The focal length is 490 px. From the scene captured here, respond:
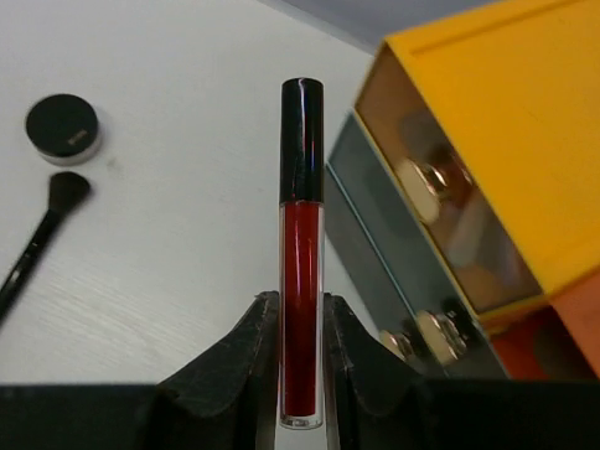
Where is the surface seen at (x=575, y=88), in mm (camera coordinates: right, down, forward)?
(163, -81, 287)

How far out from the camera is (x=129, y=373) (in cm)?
40.3

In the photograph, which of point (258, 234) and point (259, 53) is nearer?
point (258, 234)

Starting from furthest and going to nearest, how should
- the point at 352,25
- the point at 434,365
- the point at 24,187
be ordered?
the point at 352,25 > the point at 24,187 > the point at 434,365

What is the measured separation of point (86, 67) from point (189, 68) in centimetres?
10.2

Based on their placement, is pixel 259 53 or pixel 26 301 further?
pixel 259 53

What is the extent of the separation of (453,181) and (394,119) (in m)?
0.054

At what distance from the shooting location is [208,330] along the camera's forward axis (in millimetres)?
427

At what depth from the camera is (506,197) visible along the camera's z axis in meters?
0.251

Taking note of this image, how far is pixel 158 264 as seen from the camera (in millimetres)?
439

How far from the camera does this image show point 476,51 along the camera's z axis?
0.282 metres

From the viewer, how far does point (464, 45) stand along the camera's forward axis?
11.08 inches

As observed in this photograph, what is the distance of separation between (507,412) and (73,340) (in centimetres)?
43.2

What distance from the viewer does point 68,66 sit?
48.9 centimetres

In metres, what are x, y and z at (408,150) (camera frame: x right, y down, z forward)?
(0.066, -0.045, 0.296)

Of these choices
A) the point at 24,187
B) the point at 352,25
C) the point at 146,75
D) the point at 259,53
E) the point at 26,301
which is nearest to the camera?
the point at 26,301

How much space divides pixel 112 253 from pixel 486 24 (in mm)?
345

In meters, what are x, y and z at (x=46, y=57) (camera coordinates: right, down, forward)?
(-0.254, -0.168, 0.488)

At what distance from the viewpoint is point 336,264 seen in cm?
46.8

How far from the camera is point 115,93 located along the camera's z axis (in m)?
0.489

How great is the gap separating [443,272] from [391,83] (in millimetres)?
124

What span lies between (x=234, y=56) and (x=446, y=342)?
14.64 inches

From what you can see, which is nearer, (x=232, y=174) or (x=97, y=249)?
(x=97, y=249)
